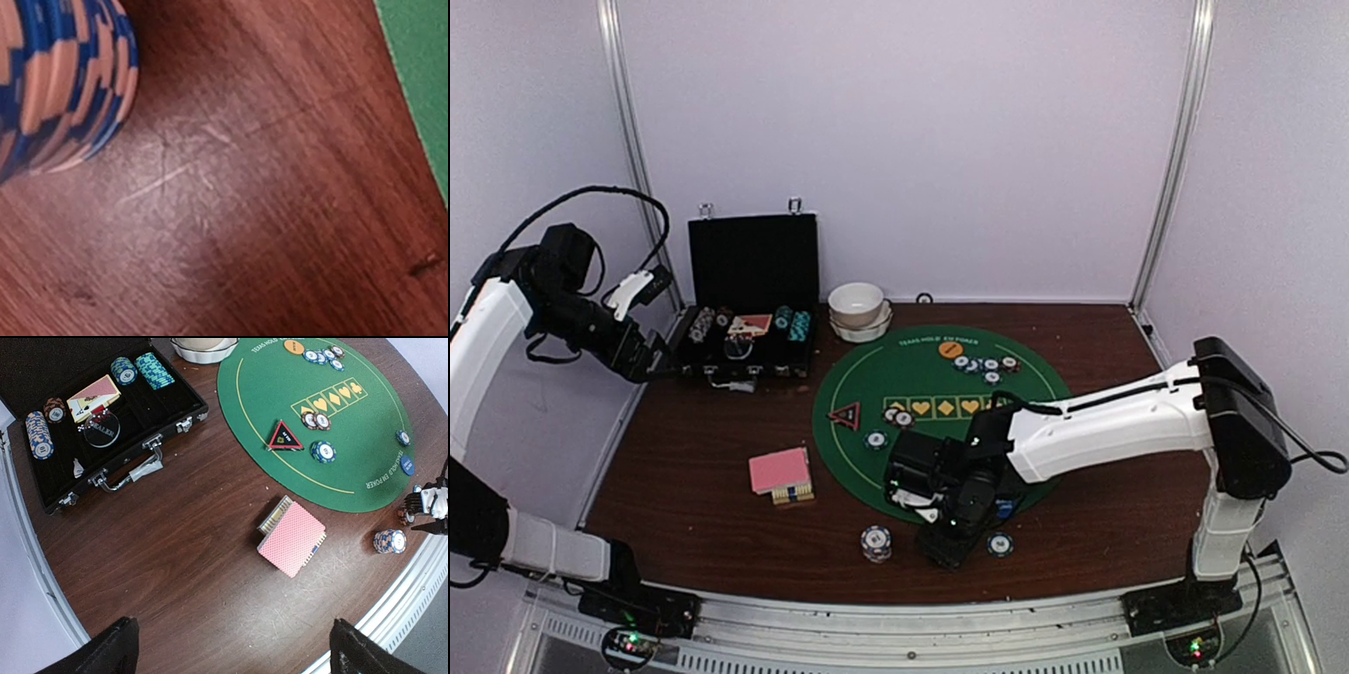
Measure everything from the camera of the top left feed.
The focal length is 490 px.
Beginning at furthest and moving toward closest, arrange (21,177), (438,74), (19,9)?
(21,177)
(438,74)
(19,9)

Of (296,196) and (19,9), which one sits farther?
(296,196)

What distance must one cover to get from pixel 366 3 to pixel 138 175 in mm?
52

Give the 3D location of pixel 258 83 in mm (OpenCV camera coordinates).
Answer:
(6, -15, 86)

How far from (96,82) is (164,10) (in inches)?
0.85

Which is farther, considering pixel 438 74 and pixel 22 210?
pixel 22 210

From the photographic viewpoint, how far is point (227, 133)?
8.9cm

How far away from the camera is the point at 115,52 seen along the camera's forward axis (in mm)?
80

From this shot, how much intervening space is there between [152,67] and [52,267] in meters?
0.05

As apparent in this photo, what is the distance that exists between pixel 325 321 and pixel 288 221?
2.2 centimetres

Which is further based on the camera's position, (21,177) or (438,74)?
(21,177)

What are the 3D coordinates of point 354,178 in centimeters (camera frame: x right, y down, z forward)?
(2.3, 0.2, 8.6)

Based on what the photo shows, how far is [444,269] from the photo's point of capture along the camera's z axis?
8.6 centimetres

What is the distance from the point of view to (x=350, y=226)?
0.09m

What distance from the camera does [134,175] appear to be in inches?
3.69

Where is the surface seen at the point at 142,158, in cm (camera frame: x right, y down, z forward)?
(-1.5, -0.2, 9.3)

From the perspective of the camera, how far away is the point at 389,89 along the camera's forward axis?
82mm

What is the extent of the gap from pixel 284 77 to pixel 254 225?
0.091ft

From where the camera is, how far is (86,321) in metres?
0.10

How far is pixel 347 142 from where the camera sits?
85mm

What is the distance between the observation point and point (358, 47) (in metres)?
0.08

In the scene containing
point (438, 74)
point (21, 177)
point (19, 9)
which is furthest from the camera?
point (21, 177)

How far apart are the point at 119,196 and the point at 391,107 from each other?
5.3cm
